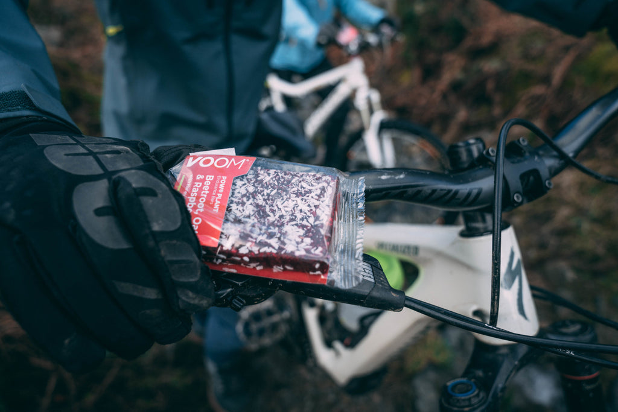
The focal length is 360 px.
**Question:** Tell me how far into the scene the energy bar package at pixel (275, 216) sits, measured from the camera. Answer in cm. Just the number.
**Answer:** 23.3

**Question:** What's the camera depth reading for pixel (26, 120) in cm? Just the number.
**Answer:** 28.2

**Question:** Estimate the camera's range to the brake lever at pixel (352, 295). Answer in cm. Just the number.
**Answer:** 24.6

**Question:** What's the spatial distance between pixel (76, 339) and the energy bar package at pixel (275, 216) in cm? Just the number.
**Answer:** 16.0

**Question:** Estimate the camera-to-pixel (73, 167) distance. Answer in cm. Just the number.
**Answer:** 22.9

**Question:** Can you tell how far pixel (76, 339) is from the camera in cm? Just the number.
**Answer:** 24.2

